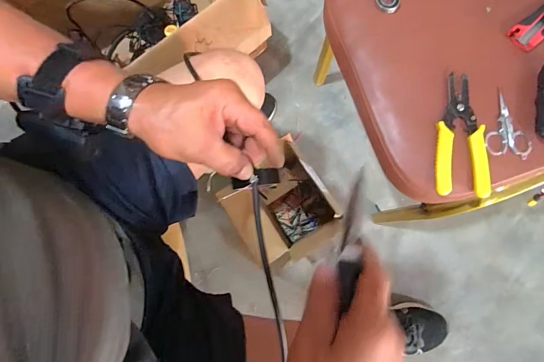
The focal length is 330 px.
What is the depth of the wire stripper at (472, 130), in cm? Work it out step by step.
Endpoints: (467, 77), (473, 191)
Real size ~ 14.6 cm
Size in pixels = sqrt((473 - 467)**2 + (191 - 77)**2) = 114 px
Depth = focal length * real size / size in pixels = 330 * 14.6 / 114 = 42.3 cm
